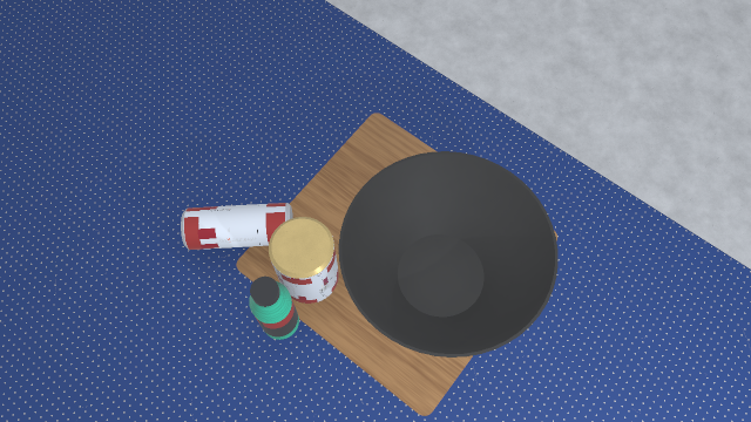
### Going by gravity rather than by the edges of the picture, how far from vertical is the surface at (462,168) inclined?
30°

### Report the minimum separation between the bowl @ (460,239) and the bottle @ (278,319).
6.2 cm

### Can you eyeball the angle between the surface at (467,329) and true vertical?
36°

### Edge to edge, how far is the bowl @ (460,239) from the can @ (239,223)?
8.8 cm

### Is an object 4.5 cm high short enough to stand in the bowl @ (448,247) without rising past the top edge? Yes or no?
yes

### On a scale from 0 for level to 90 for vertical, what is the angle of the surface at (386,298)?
54°

